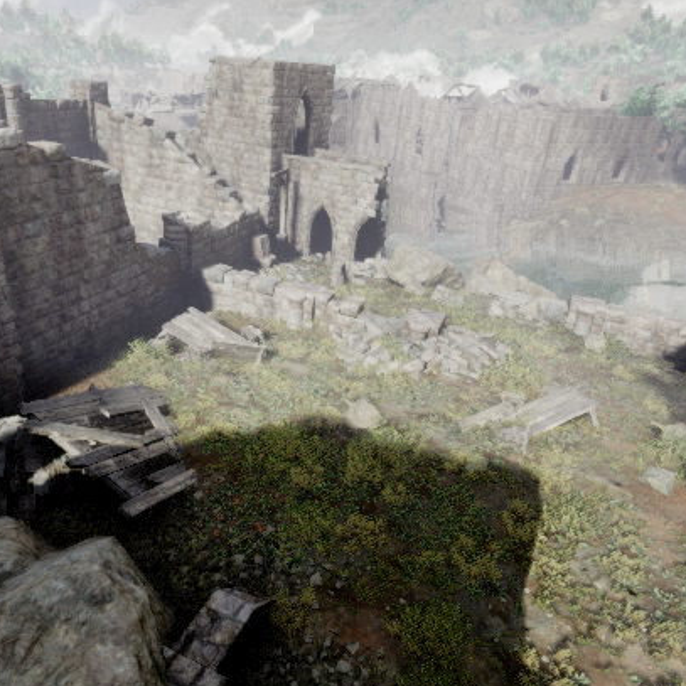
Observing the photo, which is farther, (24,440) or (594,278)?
(594,278)

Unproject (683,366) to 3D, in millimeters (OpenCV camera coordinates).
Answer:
(12816, 861, 21213)

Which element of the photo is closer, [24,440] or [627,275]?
[24,440]

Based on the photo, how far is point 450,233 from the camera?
1941 inches

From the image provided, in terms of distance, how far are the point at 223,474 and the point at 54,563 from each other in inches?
198

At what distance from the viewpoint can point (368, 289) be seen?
24367 millimetres

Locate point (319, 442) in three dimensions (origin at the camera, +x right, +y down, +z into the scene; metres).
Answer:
(-0.62, 2.46, 13.46)

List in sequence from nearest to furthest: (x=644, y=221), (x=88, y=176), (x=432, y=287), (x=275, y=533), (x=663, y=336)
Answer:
(x=275, y=533) < (x=88, y=176) < (x=663, y=336) < (x=432, y=287) < (x=644, y=221)

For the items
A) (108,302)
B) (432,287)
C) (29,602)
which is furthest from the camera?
(432,287)

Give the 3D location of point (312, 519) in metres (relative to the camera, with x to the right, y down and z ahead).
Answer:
(-0.67, 3.69, 11.35)

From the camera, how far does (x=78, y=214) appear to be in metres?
15.5

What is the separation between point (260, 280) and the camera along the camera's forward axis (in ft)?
67.5

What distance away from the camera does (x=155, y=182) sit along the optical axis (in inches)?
1034

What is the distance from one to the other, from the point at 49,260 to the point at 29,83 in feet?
261

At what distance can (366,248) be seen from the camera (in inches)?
1279

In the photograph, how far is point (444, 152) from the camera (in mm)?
55957

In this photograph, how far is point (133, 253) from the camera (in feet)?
59.9

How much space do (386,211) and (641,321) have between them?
123 ft

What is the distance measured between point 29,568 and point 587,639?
894cm

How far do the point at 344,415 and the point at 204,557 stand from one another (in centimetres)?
560

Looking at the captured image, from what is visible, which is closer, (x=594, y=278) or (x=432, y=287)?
(x=432, y=287)

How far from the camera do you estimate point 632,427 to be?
15.1 m

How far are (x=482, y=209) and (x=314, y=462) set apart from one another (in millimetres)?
40144
